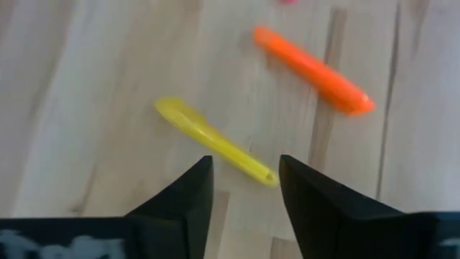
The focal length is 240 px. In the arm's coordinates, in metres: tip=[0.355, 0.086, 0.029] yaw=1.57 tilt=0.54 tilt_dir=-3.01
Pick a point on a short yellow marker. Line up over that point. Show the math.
Short yellow marker: pixel (215, 147)
Where the gripper would land: (251, 167)
Offset right in the image ≈ -0.021 m
Offset up in the image ≈ 0.012 m
Image right, in the arm's axes = (cos(yaw), sin(yaw)) = (cos(1.57), sin(1.57)) = (0.001, 1.000)
Image up, in the arm's axes = (-sin(yaw), cos(yaw)) = (-1.000, 0.001)
Move = offset right * image right + offset up * image up = -0.021 * (0.001, 1.000) + 0.012 * (-1.000, 0.001) = (-0.012, -0.021) m
New position = tip + move = (0.355, 0.086) + (-0.012, -0.021) = (0.343, 0.065) m
Distance to move = sqrt((-0.012)^2 + (-0.021)^2) = 0.024 m
Lined up before the move (within 0.02 m)? 0.024 >= 0.02, so no
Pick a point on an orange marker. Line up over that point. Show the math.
Orange marker: pixel (312, 70)
Where the gripper would land: (251, 167)
Offset right in the image ≈ 0.038 m
Offset up in the image ≈ 0.058 m
Image right, in the arm's axes = (cos(yaw), sin(yaw)) = (cos(1.57), sin(1.57)) = (0.001, 1.000)
Image up, in the arm's axes = (-sin(yaw), cos(yaw)) = (-1.000, 0.001)
Move = offset right * image right + offset up * image up = 0.038 * (0.001, 1.000) + 0.058 * (-1.000, 0.001) = (-0.058, 0.038) m
New position = tip + move = (0.355, 0.086) + (-0.058, 0.038) = (0.297, 0.124) m
Distance to move = sqrt((-0.058)^2 + 0.038^2) = 0.069 m
Lined up before the move (within 0.02 m)? 0.069 >= 0.02, so no
